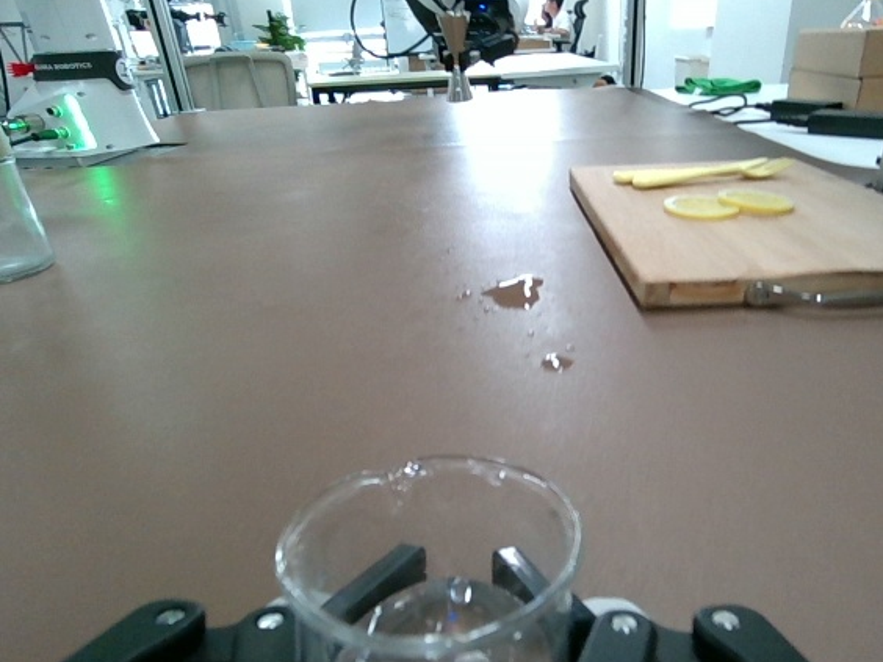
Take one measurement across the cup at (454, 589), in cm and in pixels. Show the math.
True span ≈ 5.1 cm
Opposite edges: (282, 589), (569, 589)
Span in pixels = 569 − 282 = 287 px
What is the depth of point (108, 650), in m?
0.09
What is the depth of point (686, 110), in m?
1.13
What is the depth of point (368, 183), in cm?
69.0
